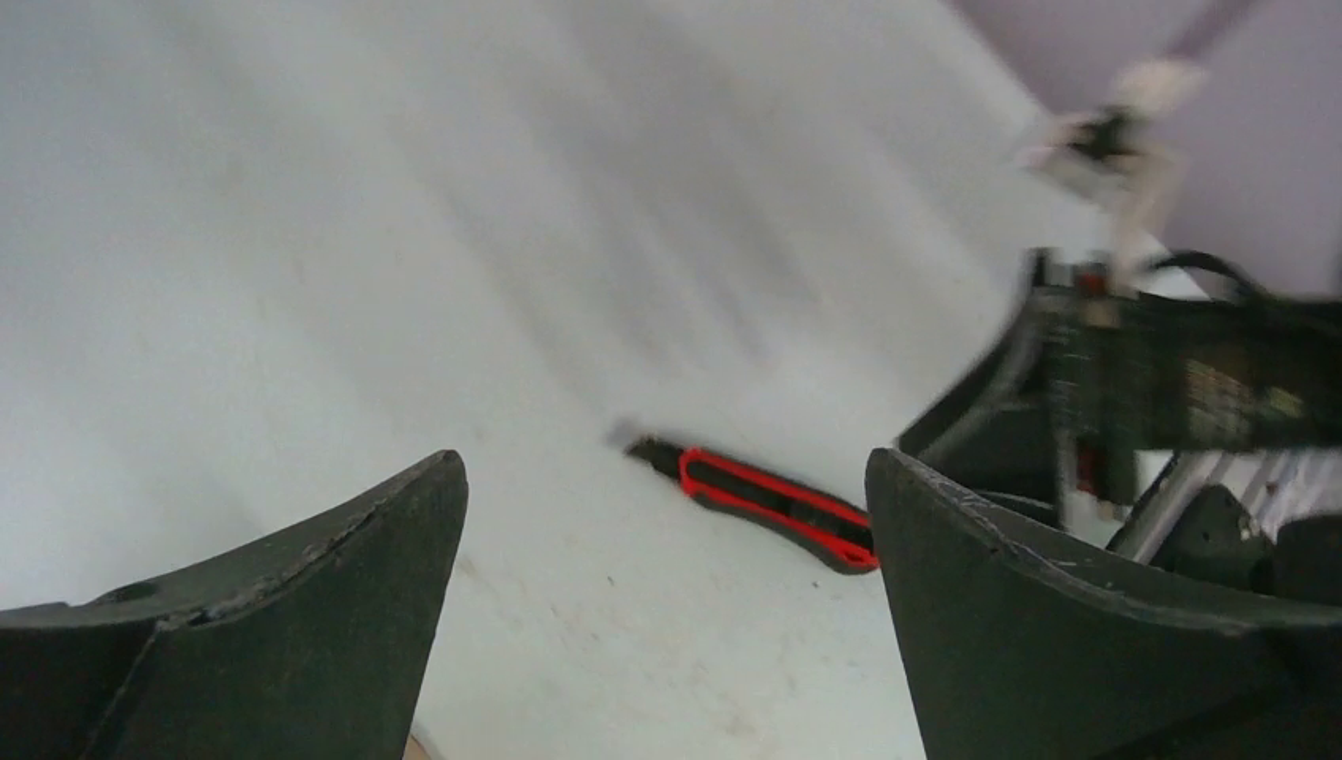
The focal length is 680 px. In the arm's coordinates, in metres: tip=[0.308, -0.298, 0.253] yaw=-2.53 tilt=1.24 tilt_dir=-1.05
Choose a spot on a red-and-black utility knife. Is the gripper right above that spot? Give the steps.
Red-and-black utility knife: pixel (738, 490)
Spot straight below the gripper: (550, 562)
Gap right in the image: about 0.104 m
Gap up in the image: about 0.042 m
Image right, in the arm's axes = (cos(yaw), sin(yaw)) = (cos(-2.53), sin(-2.53)) = (-0.819, -0.574)
Image up, in the arm's axes = (-sin(yaw), cos(yaw)) = (0.574, -0.819)
Move = gap right * image right + gap up * image up = 0.104 * (-0.819, -0.574) + 0.042 * (0.574, -0.819) = (-0.061, -0.094) m
New position = tip + move = (0.308, -0.298) + (-0.061, -0.094) = (0.247, -0.392) m
Distance to move = sqrt((-0.061)^2 + (-0.094)^2) = 0.112 m
Lined up (within 0.02 m)? 0.112 >= 0.02, so no
